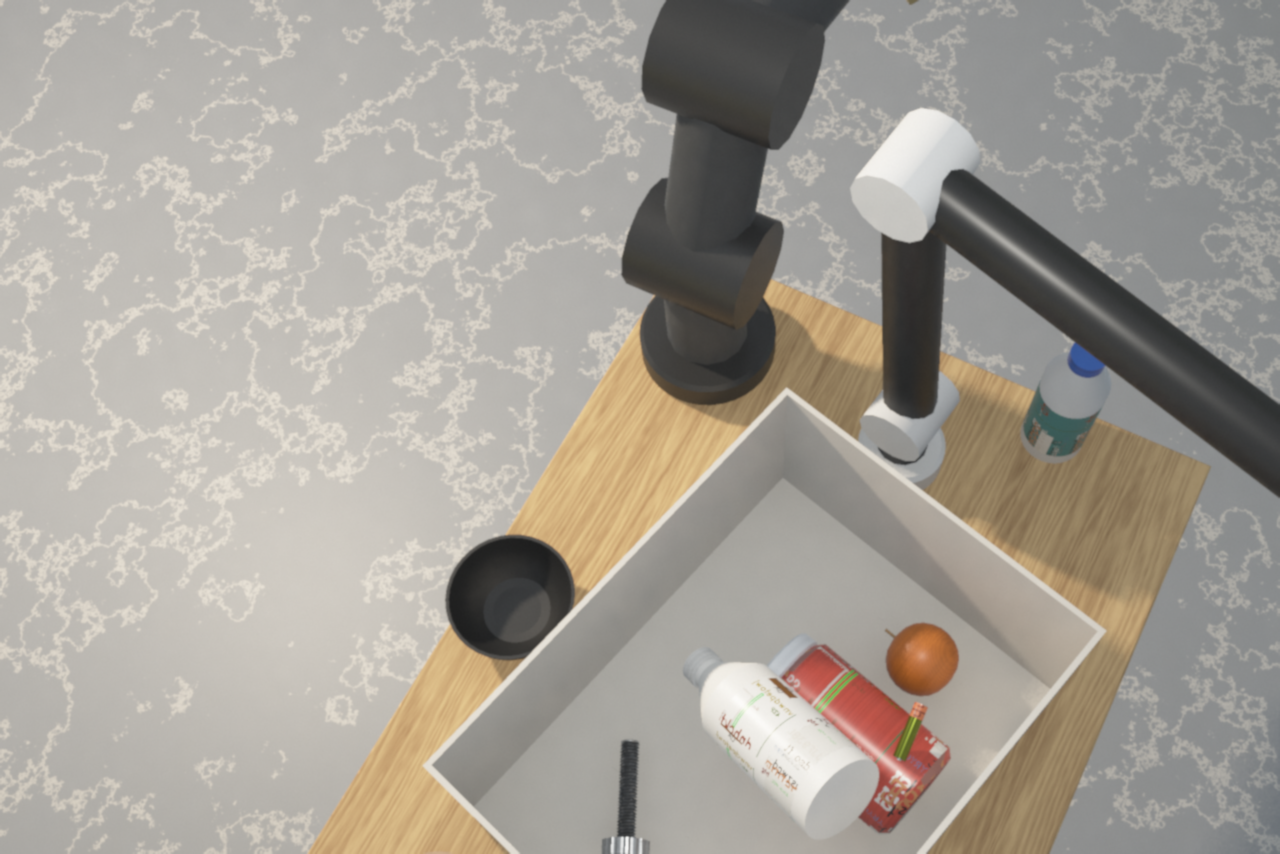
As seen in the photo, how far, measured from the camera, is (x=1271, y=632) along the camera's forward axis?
186.5 centimetres

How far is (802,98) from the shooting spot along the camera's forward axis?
3.398ft

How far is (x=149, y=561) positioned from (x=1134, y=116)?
1.694 m

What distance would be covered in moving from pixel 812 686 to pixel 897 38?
1568 mm

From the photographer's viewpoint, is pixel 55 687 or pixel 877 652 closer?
pixel 877 652

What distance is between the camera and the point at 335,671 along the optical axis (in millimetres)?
1937

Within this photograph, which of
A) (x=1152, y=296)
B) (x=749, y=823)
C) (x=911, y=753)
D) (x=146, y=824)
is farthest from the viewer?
(x=1152, y=296)

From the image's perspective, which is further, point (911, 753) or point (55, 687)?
point (55, 687)

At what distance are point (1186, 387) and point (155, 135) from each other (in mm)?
1987

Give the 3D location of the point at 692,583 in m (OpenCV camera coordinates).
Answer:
(0.046, 0.137, 1.203)

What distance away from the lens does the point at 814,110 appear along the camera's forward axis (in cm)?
229.1

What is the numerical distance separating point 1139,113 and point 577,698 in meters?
1.566

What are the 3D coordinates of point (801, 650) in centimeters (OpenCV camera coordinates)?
(12.8, 17.7, 109.0)

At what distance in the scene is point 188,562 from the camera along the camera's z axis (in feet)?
6.641

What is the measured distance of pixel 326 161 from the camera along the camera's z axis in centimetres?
231.9

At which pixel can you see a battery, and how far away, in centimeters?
(910, 731), 103.4 centimeters

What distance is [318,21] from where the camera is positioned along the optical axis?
2.453m

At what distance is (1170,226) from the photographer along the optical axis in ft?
7.043

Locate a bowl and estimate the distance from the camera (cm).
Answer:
(509,596), 120.9 cm
